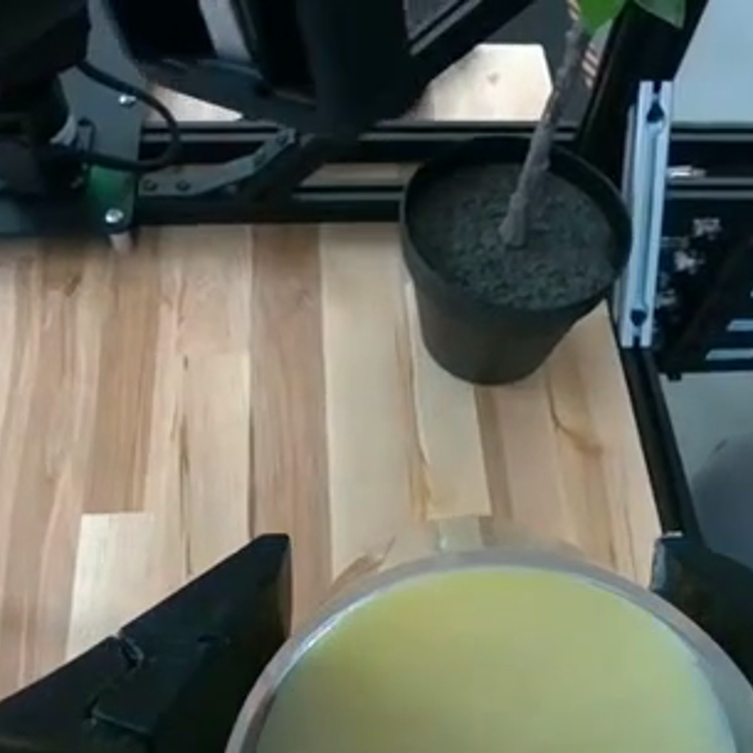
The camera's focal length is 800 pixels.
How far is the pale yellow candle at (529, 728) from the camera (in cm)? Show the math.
Real size ≈ 4.0 cm
Edges: (265, 728), (727, 728)
Size in pixels = 727 - 265 = 462 px
Depth = focal length · real size / size in pixels = 800 · 4.0 / 462 = 6.9 cm
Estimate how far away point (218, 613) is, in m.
0.083
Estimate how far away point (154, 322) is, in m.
0.491
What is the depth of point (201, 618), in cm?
8.1
